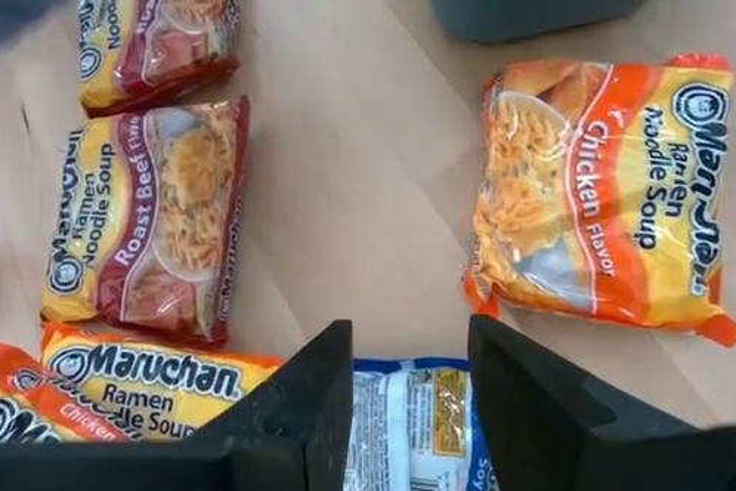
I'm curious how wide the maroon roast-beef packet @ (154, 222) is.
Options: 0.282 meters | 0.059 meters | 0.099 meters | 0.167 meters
0.099 meters
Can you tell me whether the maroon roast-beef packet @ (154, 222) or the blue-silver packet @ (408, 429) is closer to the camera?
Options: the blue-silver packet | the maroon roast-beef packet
the blue-silver packet
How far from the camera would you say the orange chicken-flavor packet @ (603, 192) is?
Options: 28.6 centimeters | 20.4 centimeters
20.4 centimeters
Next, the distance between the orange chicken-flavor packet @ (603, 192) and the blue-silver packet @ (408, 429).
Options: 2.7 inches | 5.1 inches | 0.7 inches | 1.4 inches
5.1 inches
